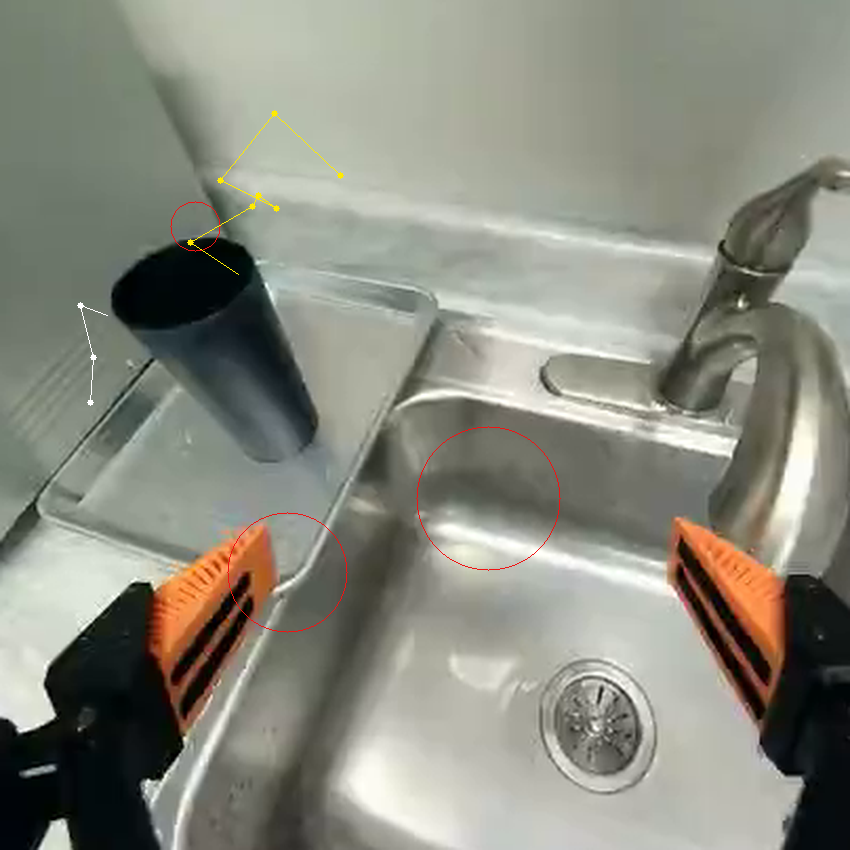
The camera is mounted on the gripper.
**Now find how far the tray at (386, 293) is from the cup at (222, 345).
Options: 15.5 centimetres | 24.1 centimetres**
24.1 centimetres

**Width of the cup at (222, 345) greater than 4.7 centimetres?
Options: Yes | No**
Yes

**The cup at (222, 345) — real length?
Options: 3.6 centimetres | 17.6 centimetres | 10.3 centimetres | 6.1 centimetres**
17.6 centimetres

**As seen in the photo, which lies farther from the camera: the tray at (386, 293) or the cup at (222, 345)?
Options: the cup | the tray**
the tray

